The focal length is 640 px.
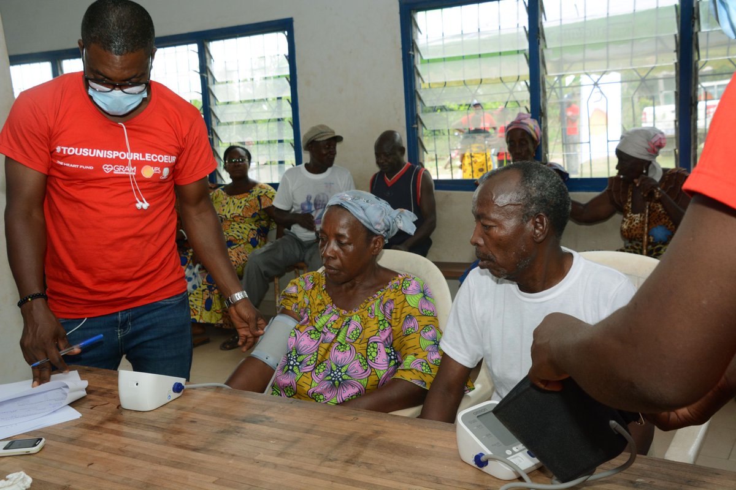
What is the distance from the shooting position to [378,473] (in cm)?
120

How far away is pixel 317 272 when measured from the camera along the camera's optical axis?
2.37 metres

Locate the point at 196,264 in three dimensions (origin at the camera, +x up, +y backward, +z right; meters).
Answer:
(-0.16, -5.23, -1.40)

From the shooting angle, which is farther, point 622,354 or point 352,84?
point 352,84

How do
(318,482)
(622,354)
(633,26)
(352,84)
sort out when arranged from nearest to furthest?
(622,354) < (318,482) < (633,26) < (352,84)

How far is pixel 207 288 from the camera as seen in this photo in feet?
17.0

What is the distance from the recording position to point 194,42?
608 centimetres

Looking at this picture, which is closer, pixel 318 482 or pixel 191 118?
pixel 318 482

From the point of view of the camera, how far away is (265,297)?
19.1 ft

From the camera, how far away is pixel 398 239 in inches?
190

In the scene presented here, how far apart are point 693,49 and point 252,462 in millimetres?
4239

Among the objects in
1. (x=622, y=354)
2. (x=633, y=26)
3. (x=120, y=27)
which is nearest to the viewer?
(x=622, y=354)

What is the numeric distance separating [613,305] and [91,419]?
132cm

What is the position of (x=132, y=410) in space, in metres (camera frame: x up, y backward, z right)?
(-0.41, -1.58, -0.58)

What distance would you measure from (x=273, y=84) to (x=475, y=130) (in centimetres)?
197

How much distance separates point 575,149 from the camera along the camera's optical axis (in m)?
4.79

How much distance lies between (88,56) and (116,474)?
1.18 m

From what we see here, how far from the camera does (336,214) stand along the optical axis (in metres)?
2.27

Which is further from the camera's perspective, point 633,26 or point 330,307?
point 633,26

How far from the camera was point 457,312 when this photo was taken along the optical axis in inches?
74.7

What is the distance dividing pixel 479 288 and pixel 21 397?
1267 millimetres

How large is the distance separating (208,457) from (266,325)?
790 mm

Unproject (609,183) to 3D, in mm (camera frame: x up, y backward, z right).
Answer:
(412, -4297, 1614)
